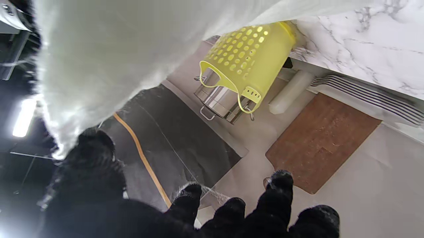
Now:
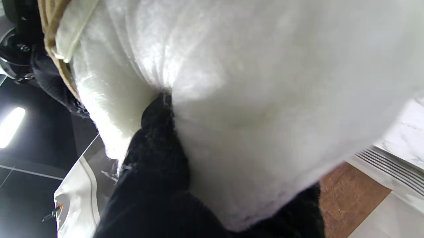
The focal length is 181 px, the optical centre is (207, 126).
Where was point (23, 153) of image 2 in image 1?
[41, 140]
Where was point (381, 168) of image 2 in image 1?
[373, 102]
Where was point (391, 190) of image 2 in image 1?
[381, 121]
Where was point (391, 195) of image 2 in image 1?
[381, 125]
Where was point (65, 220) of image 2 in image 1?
hidden
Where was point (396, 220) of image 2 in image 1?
[385, 147]
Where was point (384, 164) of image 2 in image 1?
[376, 99]
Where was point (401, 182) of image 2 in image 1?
[391, 113]
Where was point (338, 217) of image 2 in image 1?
[332, 150]
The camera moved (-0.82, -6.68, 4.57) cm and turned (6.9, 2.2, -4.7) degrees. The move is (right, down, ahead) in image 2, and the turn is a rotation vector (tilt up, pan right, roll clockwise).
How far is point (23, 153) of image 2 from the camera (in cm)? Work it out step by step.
Same point in image 1: (41, 140)
Lens distortion: too large to triangulate
Depth by eye: about 276.1 cm
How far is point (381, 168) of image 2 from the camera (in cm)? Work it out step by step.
Same point in image 1: (373, 102)
Lens distortion: small
With the camera's turn undone = (373, 102) rotated by (-6.9, -2.2, 4.7) degrees = (360, 137)
Shift in y = 137 - 168 = -31 px
Pixels from centre = 137 - 126 = 11 px
Depth = (focal length * move down - pixels from centre * move ahead) / shift = (181 * (-6.68) - 11 * 4.57) / (-31) = (-1209.08 - 50.27) / (-31) = -1259.35 / (-31) = 40.6 cm
